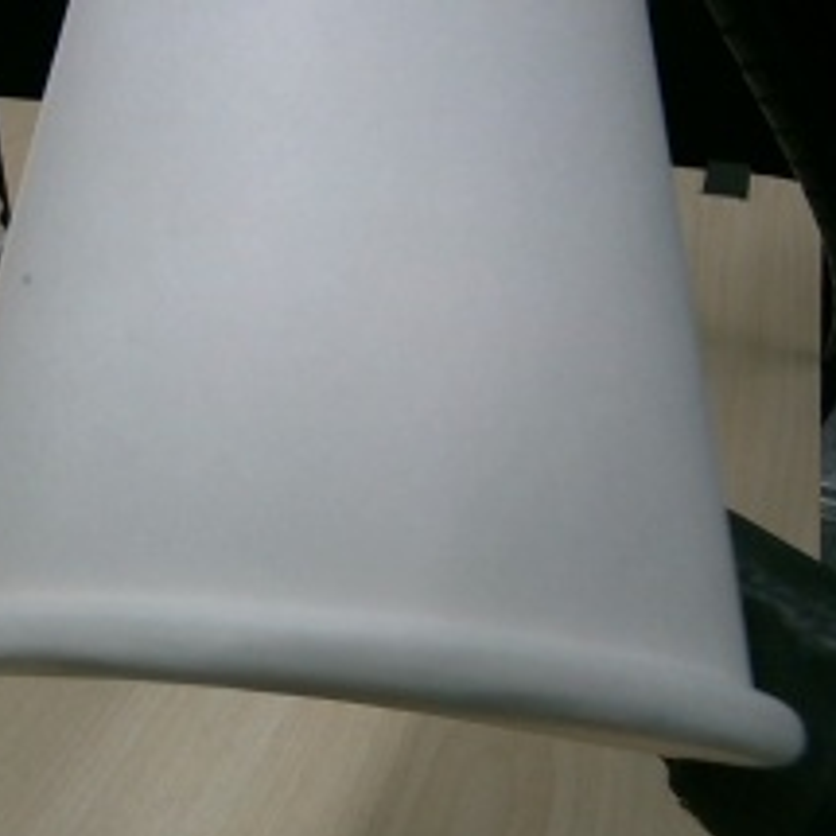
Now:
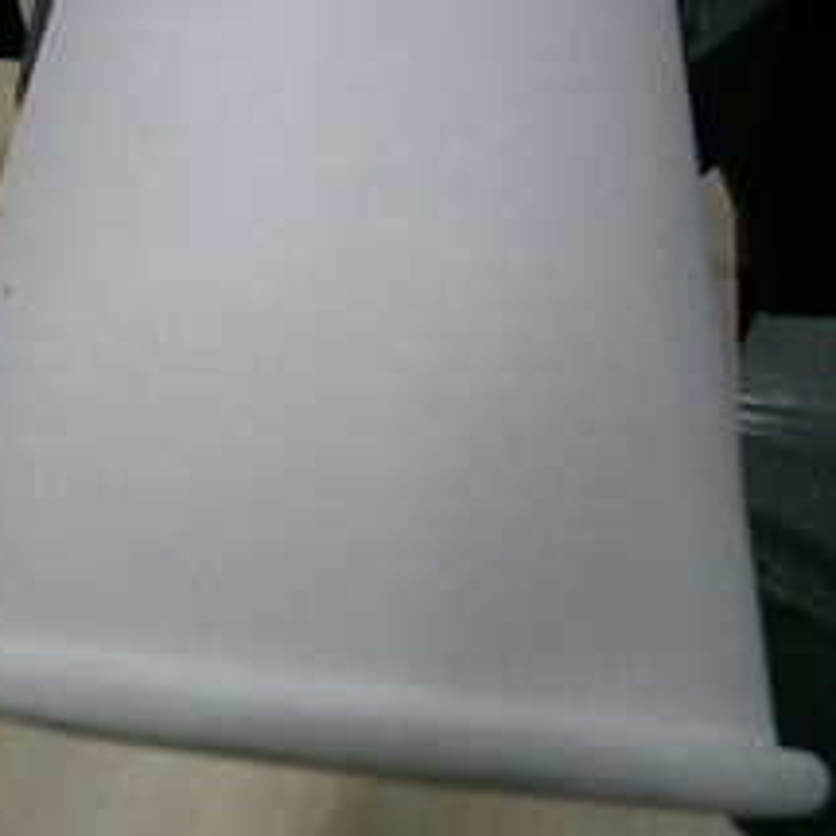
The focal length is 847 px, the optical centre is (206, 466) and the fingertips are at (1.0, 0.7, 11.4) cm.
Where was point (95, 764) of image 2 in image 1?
[163, 797]
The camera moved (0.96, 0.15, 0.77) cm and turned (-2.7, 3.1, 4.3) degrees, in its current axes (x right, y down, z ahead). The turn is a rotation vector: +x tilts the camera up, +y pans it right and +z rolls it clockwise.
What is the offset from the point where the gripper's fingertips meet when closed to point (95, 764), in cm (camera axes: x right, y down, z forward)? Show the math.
Match in image 1: (163, 797)
Lens distortion: small
With the camera's turn undone = (163, 797) rotated by (2.7, -3.1, -4.3) degrees = (141, 757)
Disparity in x = 141 - 95 = 46 px
Pixels from centre = 141 - 206 = -65 px
Depth = (focal length · move right - pixels from centre · move ahead) / disparity = (847 · 0.96 - (-65) · 0.77) / 46 = (813.12 - (-50.05)) / 46 = 863.17 / 46 = 18.8 cm
Right of the camera = (x - centre x) · depth / focal length = (95 - 206) · 18.8 / 847 = -2.5 cm
Down from the camera = (y - centre y) · depth / focal length = (764 - 466) · 18.8 / 847 = 6.6 cm
From the fingertips = (right, down, depth) - fingertips = (-2.5, 6.6, 18.8) - (1.0, 0.7, 11.4) = (-3.5, 5.9, 7.4) cm
Between the fingers? no
